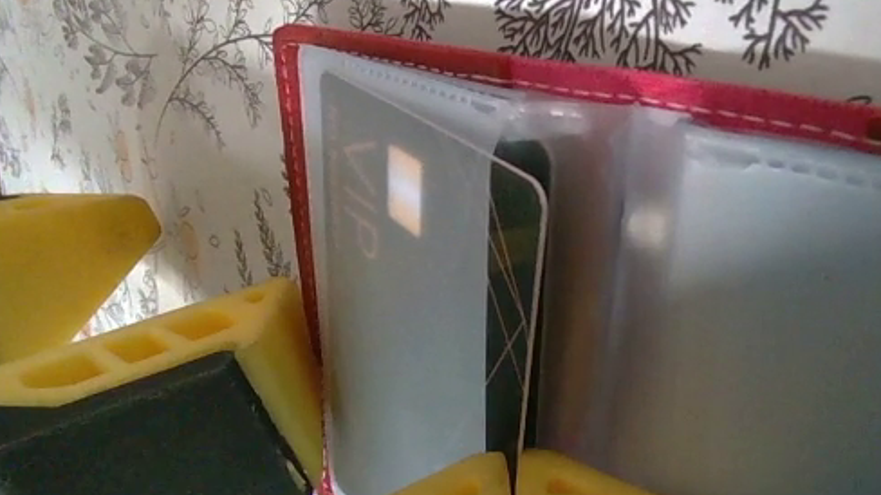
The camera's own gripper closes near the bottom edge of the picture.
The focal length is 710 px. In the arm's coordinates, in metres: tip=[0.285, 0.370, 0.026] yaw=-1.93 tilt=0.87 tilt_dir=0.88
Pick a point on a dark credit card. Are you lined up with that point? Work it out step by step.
Dark credit card: pixel (519, 300)
Where the gripper would land if lowered vertically: (558, 462)
Gap right in the image ≈ -0.002 m
Gap up in the image ≈ 0.025 m
Image right, in the arm's axes = (cos(yaw), sin(yaw)) = (cos(-1.93), sin(-1.93)) = (-0.352, -0.936)
Image up, in the arm's axes = (-sin(yaw), cos(yaw)) = (0.936, -0.352)
Move = gap right × image right + gap up × image up = -0.002 × (-0.352, -0.936) + 0.025 × (0.936, -0.352) = (0.024, -0.007) m
Goal = tip + move = (0.285, 0.370) + (0.024, -0.007) = (0.309, 0.363) m
Length of the move = √(0.024² + (-0.007)²) = 0.025 m
Lined up (within 0.02 m)? 0.025 ≥ 0.02, so no
